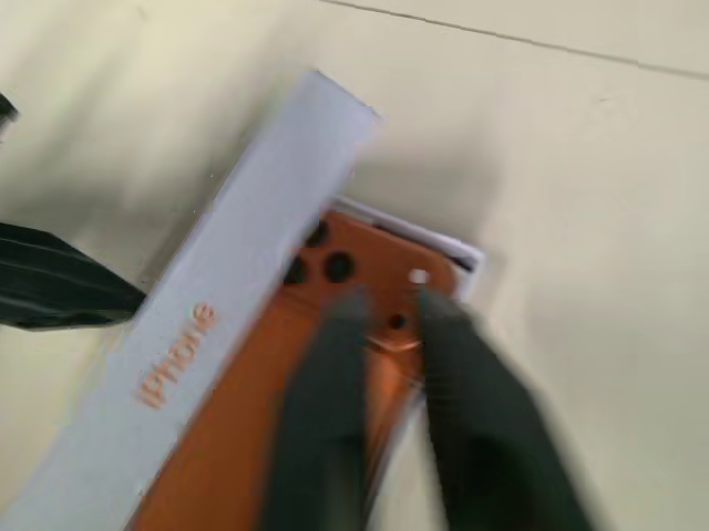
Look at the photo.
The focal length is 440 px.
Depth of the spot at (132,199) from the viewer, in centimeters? About 25.2 centimeters
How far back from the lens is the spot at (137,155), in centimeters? About 26.2 centimeters
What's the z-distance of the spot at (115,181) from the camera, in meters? About 0.260 meters
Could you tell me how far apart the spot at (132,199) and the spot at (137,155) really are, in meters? About 0.030 meters
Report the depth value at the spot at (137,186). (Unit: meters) About 0.254 meters
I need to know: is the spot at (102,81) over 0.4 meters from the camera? No
